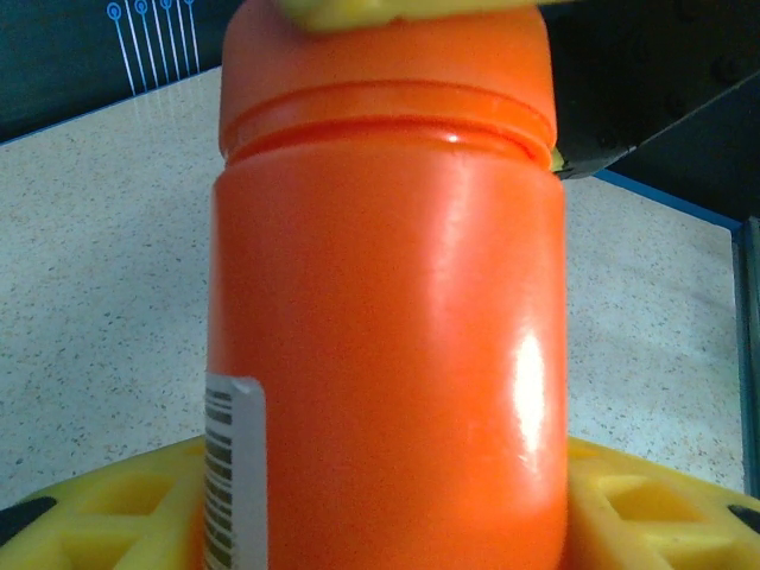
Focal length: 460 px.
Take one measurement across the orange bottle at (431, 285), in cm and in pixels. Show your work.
Physical size ~ 4.9 cm
Edges: (210, 285), (564, 285)
Size in pixels = 564 - 210 = 354 px
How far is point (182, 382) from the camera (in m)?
0.308
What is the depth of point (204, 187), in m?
0.460
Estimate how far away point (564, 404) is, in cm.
6.5
